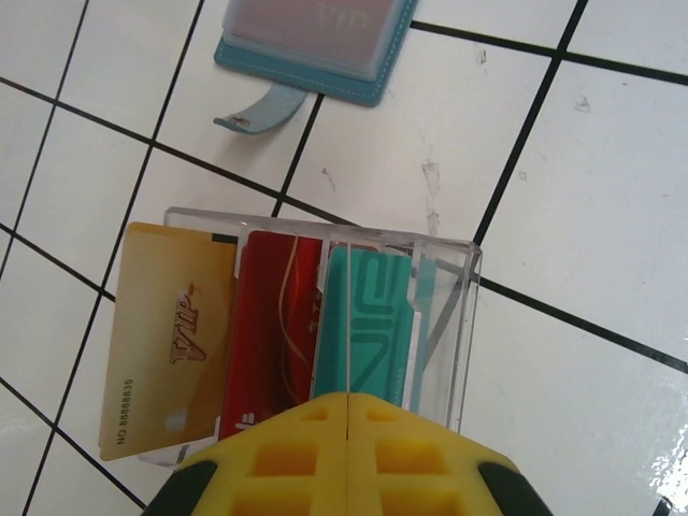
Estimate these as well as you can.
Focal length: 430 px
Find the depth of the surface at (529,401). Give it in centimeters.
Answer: 17 centimeters
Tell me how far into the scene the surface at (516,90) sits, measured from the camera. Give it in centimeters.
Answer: 18 centimeters
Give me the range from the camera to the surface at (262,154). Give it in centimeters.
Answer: 23 centimeters
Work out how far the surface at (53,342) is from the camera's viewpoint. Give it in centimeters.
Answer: 28 centimeters
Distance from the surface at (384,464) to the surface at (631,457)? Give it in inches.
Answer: 6 inches
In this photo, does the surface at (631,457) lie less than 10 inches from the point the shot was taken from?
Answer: Yes
